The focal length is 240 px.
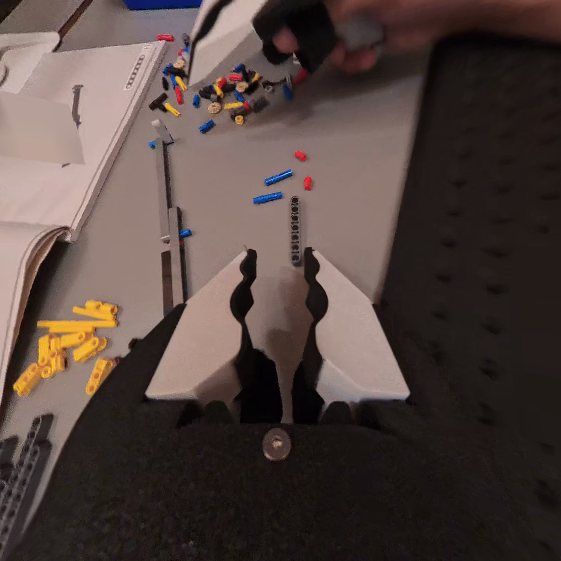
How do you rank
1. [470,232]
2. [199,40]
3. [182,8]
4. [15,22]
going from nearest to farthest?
[470,232], [199,40], [182,8], [15,22]

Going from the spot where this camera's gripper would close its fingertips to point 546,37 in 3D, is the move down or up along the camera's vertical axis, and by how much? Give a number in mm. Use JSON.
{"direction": "up", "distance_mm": 163}

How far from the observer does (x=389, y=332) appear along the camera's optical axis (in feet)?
0.272

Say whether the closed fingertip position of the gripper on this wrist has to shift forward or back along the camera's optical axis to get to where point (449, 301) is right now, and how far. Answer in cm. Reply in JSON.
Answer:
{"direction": "back", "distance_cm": 2.5}

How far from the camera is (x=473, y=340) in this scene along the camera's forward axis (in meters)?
0.120

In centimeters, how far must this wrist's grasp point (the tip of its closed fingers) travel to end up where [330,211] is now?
6.1

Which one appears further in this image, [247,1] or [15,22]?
[15,22]

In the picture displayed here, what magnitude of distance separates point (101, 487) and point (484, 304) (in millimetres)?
165

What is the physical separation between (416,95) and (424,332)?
0.675ft

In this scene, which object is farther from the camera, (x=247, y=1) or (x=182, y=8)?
(x=182, y=8)

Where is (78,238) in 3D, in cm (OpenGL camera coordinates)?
(-18.3, 3.8, -21.3)

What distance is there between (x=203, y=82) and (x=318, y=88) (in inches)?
4.49

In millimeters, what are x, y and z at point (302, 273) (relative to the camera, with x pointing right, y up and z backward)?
(16, 5, -168)

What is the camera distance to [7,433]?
0.548 feet

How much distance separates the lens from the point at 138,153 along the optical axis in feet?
0.773

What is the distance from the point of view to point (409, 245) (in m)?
0.146

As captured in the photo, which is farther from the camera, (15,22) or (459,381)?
(15,22)

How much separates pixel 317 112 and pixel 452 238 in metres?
0.164

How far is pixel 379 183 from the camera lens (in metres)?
0.181

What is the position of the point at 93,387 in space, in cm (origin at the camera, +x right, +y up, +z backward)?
(-12.9, -7.4, -16.2)

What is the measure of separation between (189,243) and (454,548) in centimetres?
19.9

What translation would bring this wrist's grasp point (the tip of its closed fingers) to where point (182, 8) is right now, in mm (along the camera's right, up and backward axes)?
(-129, 344, -157)

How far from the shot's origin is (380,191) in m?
0.179

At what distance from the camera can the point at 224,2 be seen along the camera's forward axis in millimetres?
152

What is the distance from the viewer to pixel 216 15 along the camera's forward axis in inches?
6.17

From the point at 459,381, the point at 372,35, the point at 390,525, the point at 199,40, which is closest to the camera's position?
the point at 390,525

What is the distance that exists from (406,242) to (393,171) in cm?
7.0
